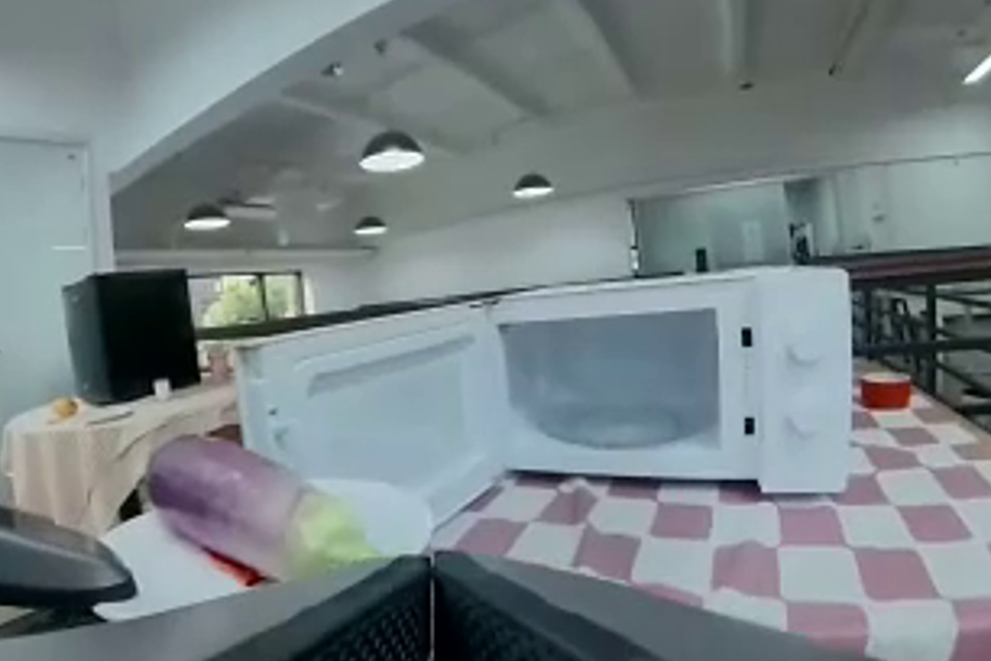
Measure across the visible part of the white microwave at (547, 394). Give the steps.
Actual size ~ 24.1 cm
Endpoints: (539, 293), (553, 470)
Apparent size = sqrt((553 - 539)**2 + (470 - 293)**2) = 178 px
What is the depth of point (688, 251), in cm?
556.6
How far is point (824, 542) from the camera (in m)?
0.366
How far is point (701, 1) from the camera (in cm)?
354.2
